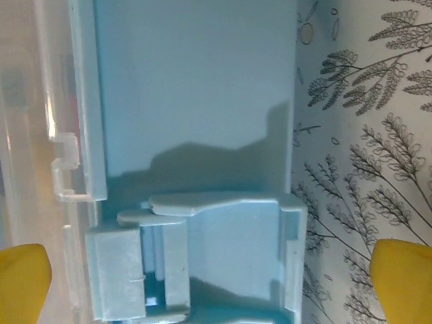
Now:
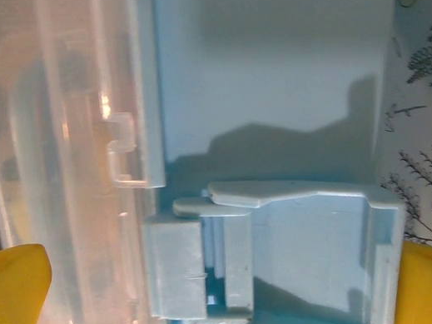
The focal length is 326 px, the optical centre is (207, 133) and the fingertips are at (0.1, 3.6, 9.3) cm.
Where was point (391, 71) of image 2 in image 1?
[297, 95]
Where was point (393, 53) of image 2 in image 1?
[298, 81]
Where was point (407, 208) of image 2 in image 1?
[310, 210]
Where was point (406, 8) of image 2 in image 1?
[305, 45]
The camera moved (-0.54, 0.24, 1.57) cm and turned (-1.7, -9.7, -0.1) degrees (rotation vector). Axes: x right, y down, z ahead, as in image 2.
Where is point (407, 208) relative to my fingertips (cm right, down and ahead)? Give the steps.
Same point in image 1: (310, 210)
Lens distortion: small
Corrected for the turn = (310, 210) rotated by (1.7, 9.7, 0.1) degrees = (374, 205)
Parallax in x = 374 - 407 = -33 px
Pixels from centre = 374 - 207 = 167 px
Depth = (focal length * move right - pixels from centre * move ahead) / parallax = (326 * (-0.54) - 167 * 1.57) / (-33) = (-176.04 - 262.19) / (-33) = -438.23 / (-33) = 13.3 cm
Right of the camera = (x - centre x) * depth / focal length = (407 - 207) * 13.3 / 326 = 8.2 cm
Down from the camera = (y - centre y) * depth / focal length = (208 - 133) * 13.3 / 326 = 3.1 cm
Offset = (right, down, depth) - fingertips = (8.2, 3.1, 13.3) - (0.1, 3.6, 9.3) = (8.1, -0.5, 4.0) cm
Is that point where the fingertips would close? no
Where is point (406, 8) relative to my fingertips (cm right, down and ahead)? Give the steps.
Same point in image 1: (305, 45)
Lens distortion: small
Corrected for the turn = (305, 45) rotated by (1.7, 9.7, 0.1) degrees = (370, 28)
Parallax in x = 370 - 406 = -36 px
Pixels from centre = 370 - 207 = 163 px
Depth = (focal length * move right - pixels from centre * move ahead) / parallax = (326 * (-0.54) - 163 * 1.57) / (-36) = (-176.04 - 255.91) / (-36) = -431.95 / (-36) = 12.0 cm
Right of the camera = (x - centre x) * depth / focal length = (406 - 207) * 12.0 / 326 = 7.3 cm
Down from the camera = (y - centre y) * depth / focal length = (8 - 133) * 12.0 / 326 = -4.6 cm
Offset = (right, down, depth) - fingertips = (7.3, -4.6, 12.0) - (0.1, 3.6, 9.3) = (7.2, -8.2, 2.7) cm
Is that point where the fingertips would close? no
